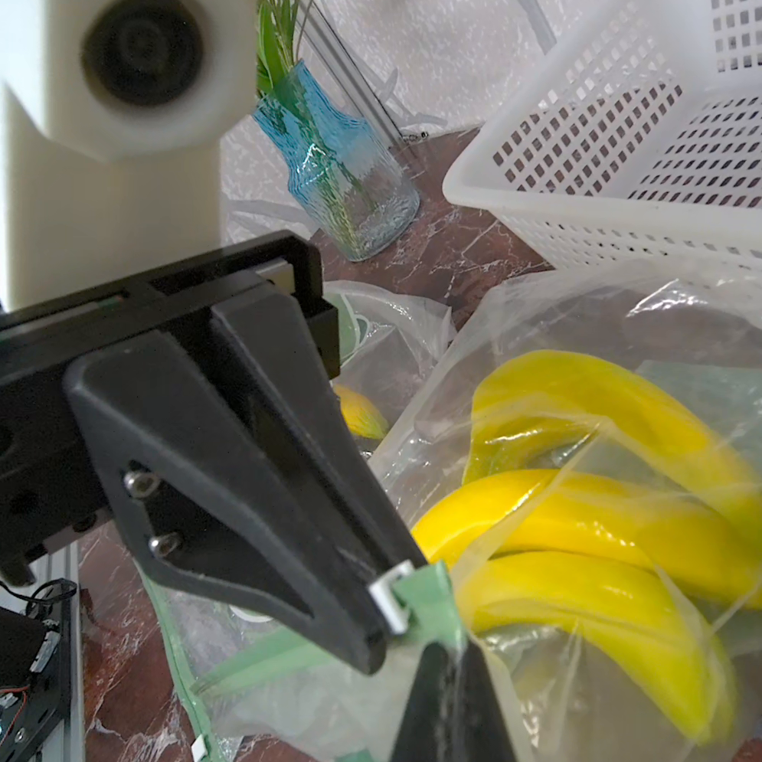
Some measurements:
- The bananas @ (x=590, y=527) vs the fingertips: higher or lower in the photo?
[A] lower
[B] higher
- [B] higher
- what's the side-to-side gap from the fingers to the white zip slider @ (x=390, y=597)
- Left 0.011 meters.
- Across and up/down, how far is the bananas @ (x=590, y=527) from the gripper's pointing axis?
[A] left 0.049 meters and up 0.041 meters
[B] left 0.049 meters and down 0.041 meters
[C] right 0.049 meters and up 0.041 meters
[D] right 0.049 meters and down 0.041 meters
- [D] right 0.049 meters and down 0.041 meters
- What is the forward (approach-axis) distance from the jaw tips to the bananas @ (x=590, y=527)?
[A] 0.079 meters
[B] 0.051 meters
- [A] 0.079 meters
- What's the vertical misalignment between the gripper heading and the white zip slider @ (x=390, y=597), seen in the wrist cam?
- Up 0.008 meters.
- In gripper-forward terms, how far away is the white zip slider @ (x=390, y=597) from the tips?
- 0.007 meters.
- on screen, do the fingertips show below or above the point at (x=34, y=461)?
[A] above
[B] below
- [B] below
